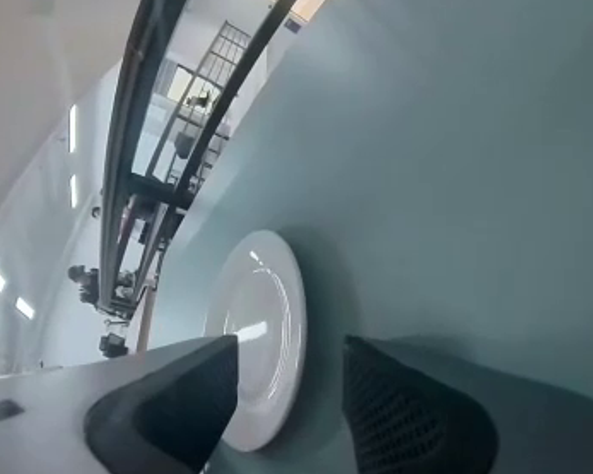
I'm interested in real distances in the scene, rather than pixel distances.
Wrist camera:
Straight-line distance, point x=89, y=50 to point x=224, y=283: 180.5 inches.
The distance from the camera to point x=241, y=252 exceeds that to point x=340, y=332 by 3.7 inches.
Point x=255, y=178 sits 11.1 inches from the camera.
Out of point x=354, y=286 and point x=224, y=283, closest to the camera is point x=354, y=286.
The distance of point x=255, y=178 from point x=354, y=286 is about 7.6 inches.
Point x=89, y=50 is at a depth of 99.2 inches.
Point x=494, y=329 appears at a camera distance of 2.8 inches.
